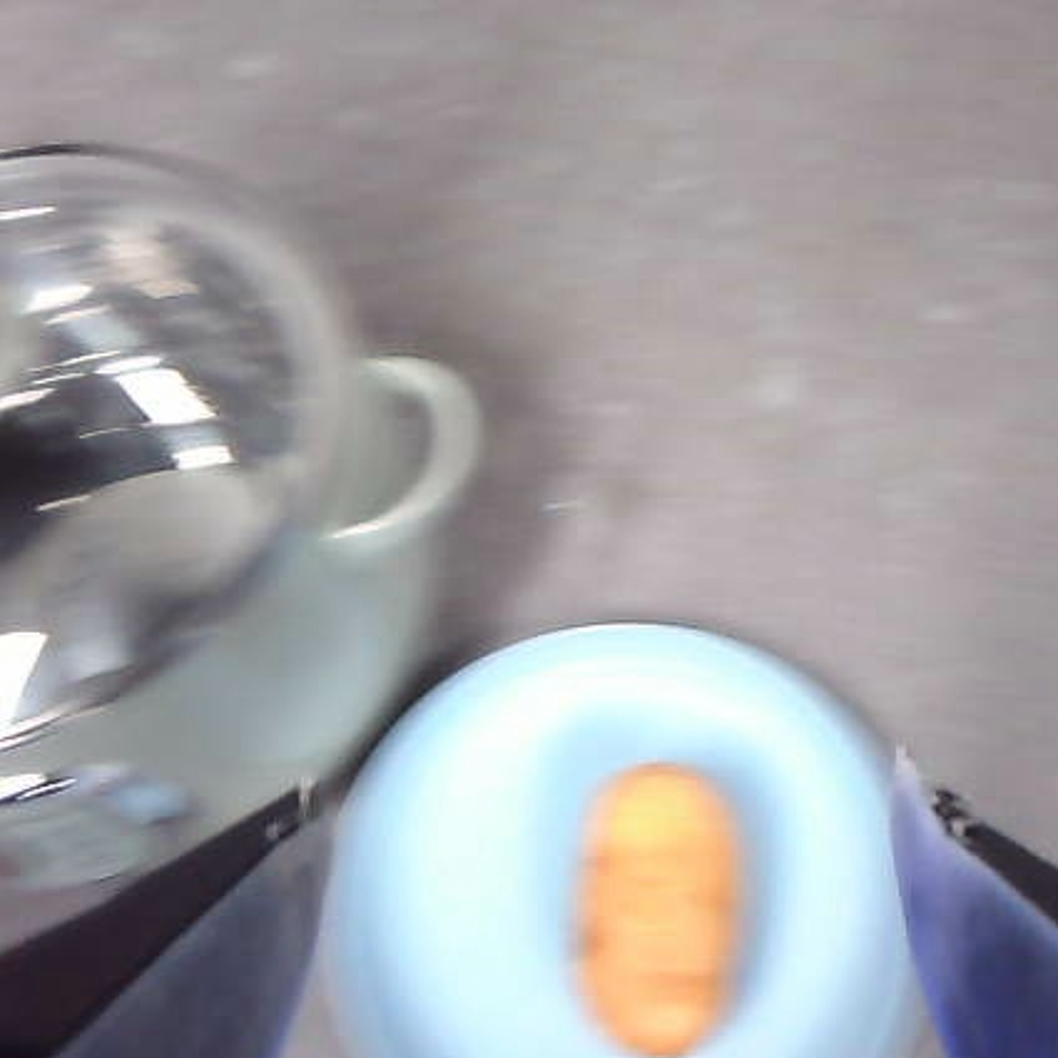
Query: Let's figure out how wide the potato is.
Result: I'd say 5 centimeters.
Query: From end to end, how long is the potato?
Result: Roughly 9 centimeters.
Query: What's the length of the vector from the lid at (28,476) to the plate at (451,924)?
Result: Close to 26 centimeters.
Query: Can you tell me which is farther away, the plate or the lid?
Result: It's the lid.
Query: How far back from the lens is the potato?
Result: The potato sits about 35 centimeters away.
